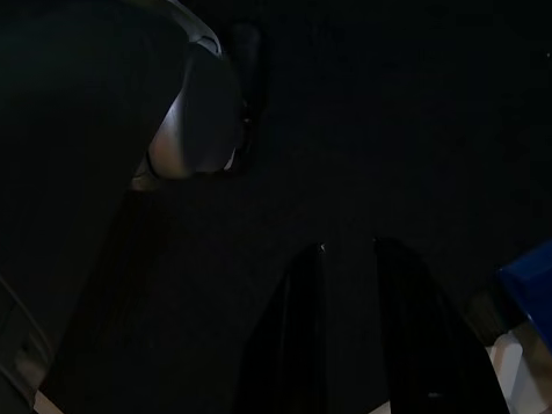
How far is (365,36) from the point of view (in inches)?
22.90

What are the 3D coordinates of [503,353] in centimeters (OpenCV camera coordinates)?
(26.6, 17.0, 54.2)

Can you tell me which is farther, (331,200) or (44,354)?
(331,200)

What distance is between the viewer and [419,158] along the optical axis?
0.614m

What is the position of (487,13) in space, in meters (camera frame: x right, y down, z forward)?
(0.265, -0.242, 0.557)

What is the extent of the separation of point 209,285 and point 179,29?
51.9cm

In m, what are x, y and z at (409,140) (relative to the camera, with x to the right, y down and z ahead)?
(0.178, -0.088, 0.609)

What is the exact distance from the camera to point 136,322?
0.721m

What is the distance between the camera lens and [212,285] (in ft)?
2.251

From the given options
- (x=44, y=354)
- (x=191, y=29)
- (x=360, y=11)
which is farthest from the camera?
(x=360, y=11)

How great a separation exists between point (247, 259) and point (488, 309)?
0.336m

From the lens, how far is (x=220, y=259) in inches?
26.60

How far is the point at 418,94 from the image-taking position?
1.946 feet

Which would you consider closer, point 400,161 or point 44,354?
point 44,354

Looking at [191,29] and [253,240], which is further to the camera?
[253,240]

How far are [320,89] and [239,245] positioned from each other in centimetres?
24.1

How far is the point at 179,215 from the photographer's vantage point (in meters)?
0.672

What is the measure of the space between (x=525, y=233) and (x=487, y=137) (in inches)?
5.68

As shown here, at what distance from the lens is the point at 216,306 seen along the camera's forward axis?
2.271ft

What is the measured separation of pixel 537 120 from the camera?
584 millimetres

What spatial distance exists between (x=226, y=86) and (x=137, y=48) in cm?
12.0

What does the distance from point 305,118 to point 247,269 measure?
226 mm

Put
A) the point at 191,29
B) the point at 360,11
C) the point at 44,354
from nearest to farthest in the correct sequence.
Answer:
1. the point at 44,354
2. the point at 191,29
3. the point at 360,11
